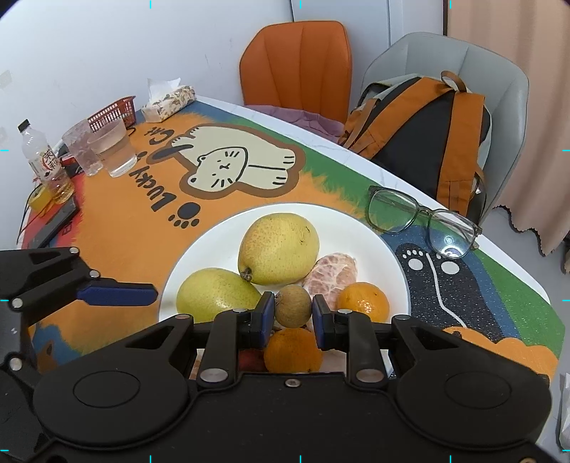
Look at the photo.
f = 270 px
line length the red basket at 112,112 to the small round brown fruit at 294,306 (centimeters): 88.1
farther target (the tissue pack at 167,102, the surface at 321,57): surface at 321,57
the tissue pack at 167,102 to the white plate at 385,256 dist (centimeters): 66.9
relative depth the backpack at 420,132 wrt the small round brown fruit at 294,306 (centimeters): 33.2
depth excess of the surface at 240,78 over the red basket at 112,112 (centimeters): 33.1
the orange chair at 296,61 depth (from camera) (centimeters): 89.8
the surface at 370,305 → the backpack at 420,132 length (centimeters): 44.4
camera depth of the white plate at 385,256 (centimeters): 21.3
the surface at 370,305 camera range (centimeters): 17.7
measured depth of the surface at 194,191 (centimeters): 37.0
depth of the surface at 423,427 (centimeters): 3.6
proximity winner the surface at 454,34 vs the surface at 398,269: surface at 398,269
